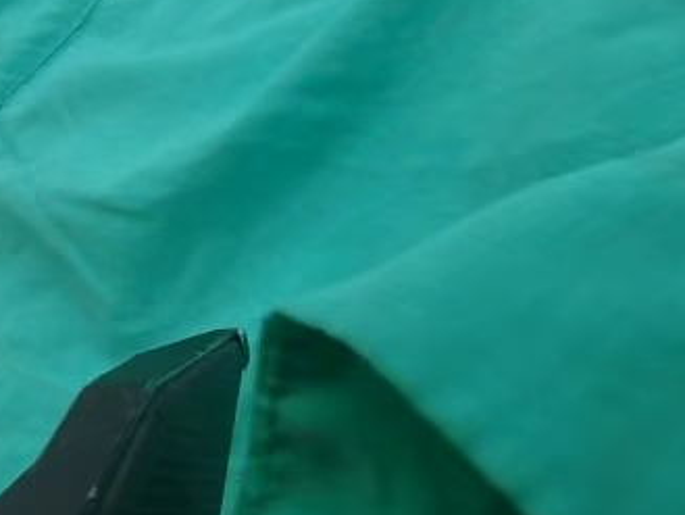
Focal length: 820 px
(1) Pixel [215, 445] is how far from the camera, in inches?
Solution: 3.3in from the camera.
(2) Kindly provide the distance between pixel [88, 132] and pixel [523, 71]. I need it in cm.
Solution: It's about 9.2cm.
